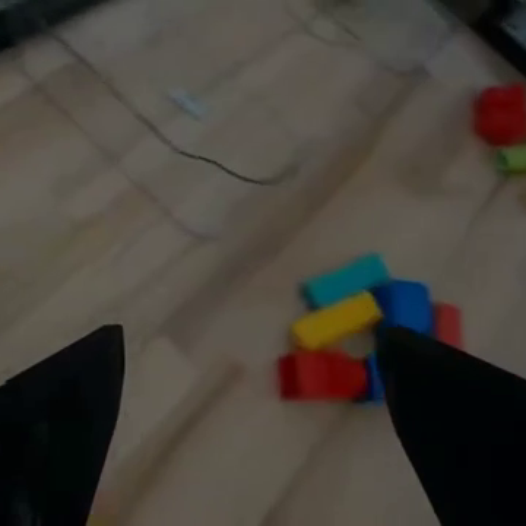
The gripper must shift which way to line up with the small yellow plastic brick at pixel 354,313, left or right? Right
What translation, sideways and vertical only, points the jaws at the red block at pixel 322,374? In mm, please. Right 63 mm; down 124 mm
how far do I still have to push forward to be even with the small yellow plastic brick at pixel 354,313
In mm, please. 235 mm
